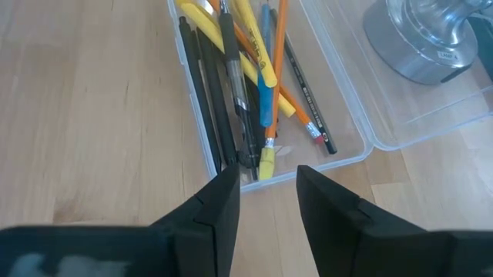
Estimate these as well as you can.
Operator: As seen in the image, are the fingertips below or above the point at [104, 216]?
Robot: above
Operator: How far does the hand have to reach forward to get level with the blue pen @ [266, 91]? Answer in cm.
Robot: 9.7 centimetres
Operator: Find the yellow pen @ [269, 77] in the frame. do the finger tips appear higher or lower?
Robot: lower
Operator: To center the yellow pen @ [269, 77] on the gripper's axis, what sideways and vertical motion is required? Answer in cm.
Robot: right: 0.6 centimetres; up: 3.3 centimetres
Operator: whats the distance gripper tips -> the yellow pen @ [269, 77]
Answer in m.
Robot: 0.101 metres
